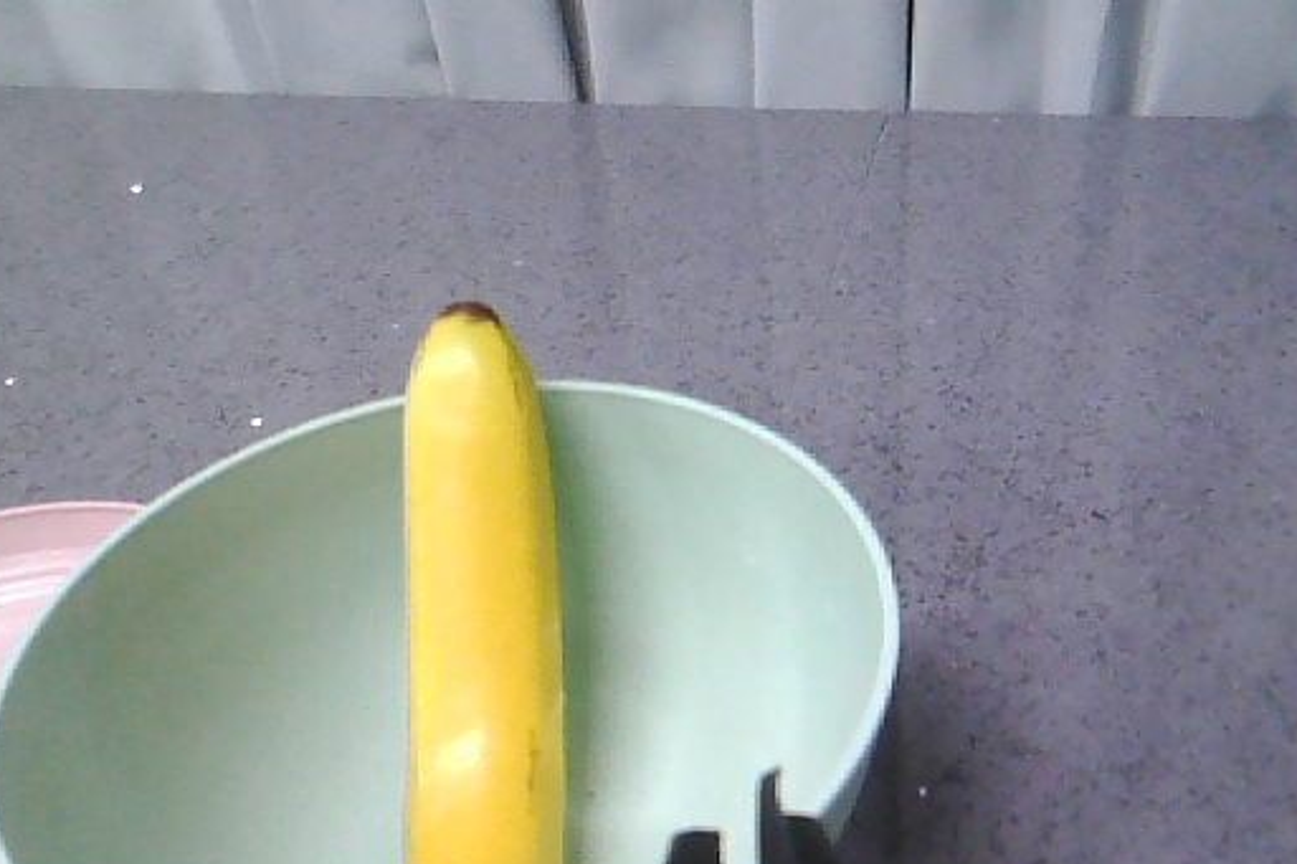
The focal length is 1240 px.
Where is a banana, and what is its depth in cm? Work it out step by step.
Pixel: (477, 492)
Opposite edges: (409, 648), (561, 648)
Apparent size = 561 − 409 = 152 px
Real size ≈ 3.8 cm
Distance from the camera = focal length × real size ÷ apparent size = 1240 × 3.8 ÷ 152 = 31.0 cm
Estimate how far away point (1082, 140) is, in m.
0.680
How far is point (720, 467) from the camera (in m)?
0.340
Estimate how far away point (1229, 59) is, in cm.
67.2
